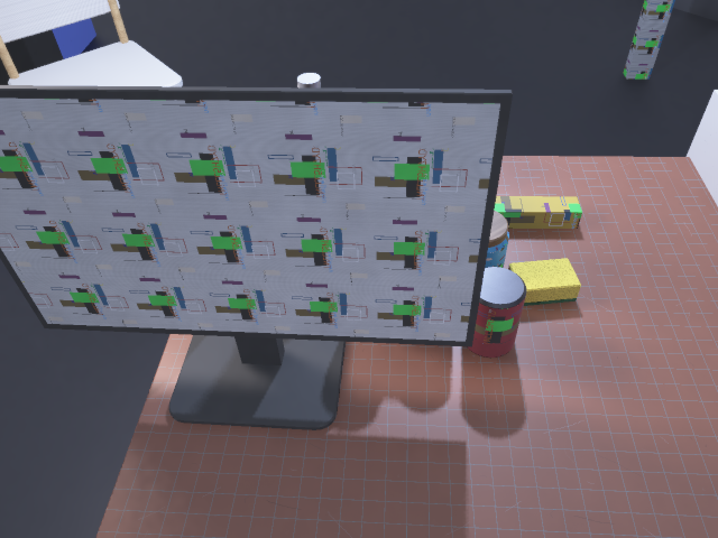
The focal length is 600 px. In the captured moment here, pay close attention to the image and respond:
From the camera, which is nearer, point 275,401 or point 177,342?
point 275,401

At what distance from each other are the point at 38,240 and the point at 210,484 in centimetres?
34.2

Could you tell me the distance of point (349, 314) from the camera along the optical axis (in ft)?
2.341

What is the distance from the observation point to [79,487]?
143.1 centimetres

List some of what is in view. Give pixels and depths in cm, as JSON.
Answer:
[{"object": "sponge", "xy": [548, 280], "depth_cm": 87.6}, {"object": "monitor", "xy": [252, 228], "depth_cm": 62.8}, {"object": "can", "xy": [498, 313], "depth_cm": 75.5}]

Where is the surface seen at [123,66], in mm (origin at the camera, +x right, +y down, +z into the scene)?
(-775, -668, 1977)

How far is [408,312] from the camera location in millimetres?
702

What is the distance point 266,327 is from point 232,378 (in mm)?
109

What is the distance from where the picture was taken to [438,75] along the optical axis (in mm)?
2816

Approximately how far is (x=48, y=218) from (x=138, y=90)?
0.682 feet

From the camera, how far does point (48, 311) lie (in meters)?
0.756

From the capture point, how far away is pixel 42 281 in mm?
717

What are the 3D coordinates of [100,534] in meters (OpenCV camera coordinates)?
(-0.290, 0.297, 0.672)

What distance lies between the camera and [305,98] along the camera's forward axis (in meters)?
0.516

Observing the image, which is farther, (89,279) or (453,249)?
(89,279)

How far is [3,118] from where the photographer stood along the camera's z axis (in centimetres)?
55.6

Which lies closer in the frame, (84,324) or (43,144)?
(43,144)

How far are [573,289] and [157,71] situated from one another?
159.3cm
